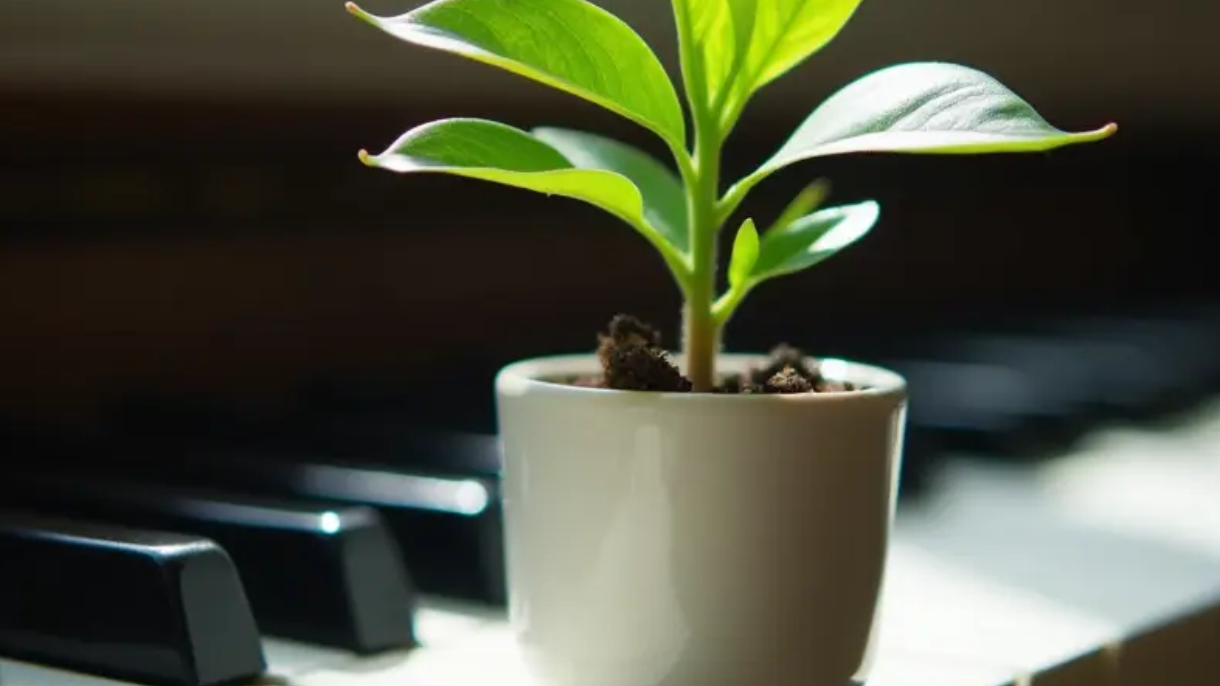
The black piano key at pixel [259, 539] and the surface at [132, 193]: which is further from the camera? Answer: the surface at [132, 193]
does the glossy pot rim sit further than 59 centimeters away from the lens Answer: no
Estimate depth: the potted plant. [cm] Answer: around 26.1 centimeters
What depth does the camera see the young seedling at? [cm] Answer: around 27.6 centimeters
Where along the depth axis is the white ceramic pot, counting from the camera? [cm] Answer: around 26.4 centimeters
Is the surface at [128, 635] less than 50 centimeters from the camera? Answer: yes
